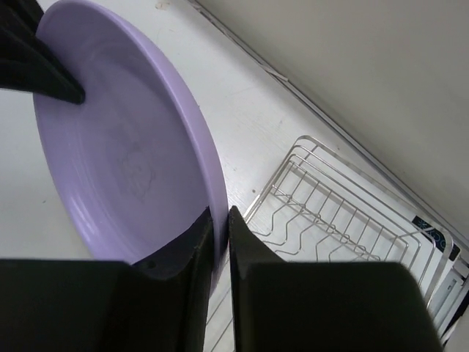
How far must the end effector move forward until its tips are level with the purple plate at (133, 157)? Around 56mm.
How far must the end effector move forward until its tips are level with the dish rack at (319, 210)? Around 225mm.
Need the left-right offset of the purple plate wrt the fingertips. Left: 65mm.
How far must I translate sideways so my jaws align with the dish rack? Right: 170mm.
